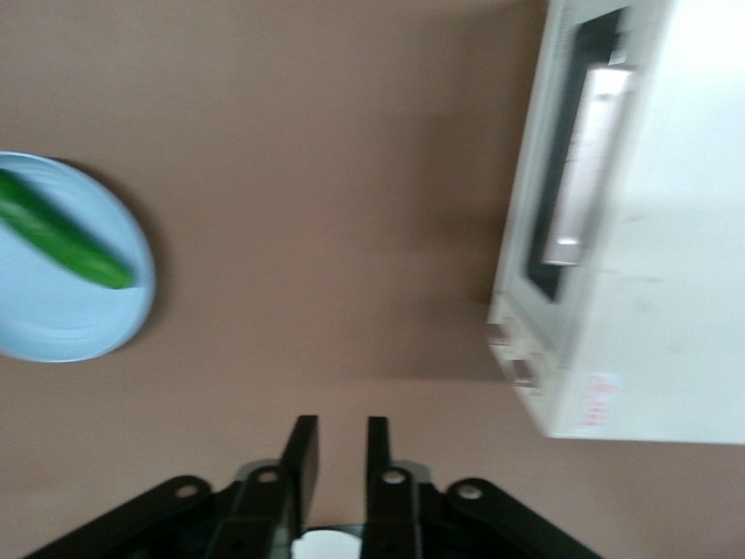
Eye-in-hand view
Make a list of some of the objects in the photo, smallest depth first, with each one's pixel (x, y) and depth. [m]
1. white toaster oven: [617, 311], 0.323 m
2. green cucumber: [26, 212], 0.423 m
3. light blue plate: [49, 312], 0.496 m

